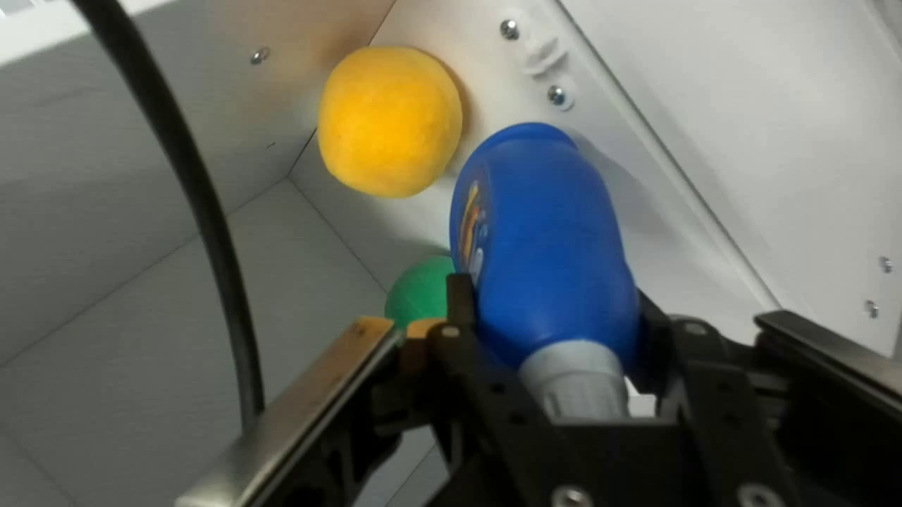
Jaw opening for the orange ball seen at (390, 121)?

Best guess: 6.5 cm.

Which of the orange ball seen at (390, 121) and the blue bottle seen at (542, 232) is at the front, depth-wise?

The blue bottle.

